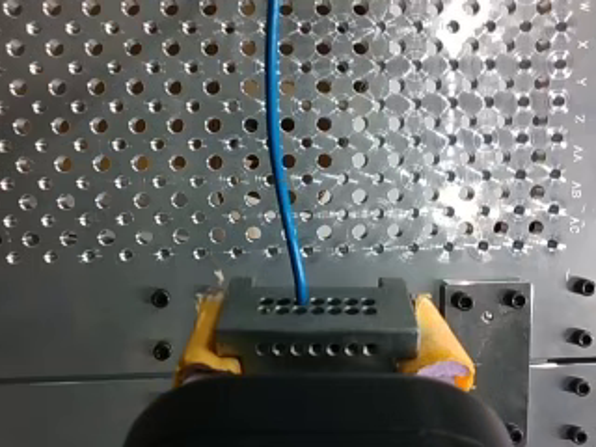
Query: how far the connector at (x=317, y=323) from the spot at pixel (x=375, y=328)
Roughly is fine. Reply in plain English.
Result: Taking depth into account, the connector at (x=317, y=323) and the spot at pixel (x=375, y=328) are 1 centimeter apart.
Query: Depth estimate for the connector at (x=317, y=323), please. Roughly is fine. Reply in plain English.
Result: The camera is separated from the connector at (x=317, y=323) by 11 centimeters.
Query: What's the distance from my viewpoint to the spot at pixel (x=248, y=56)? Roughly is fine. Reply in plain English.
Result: The z-distance from the camera to the spot at pixel (x=248, y=56) is 30 centimeters.
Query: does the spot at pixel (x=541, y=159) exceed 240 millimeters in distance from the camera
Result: yes
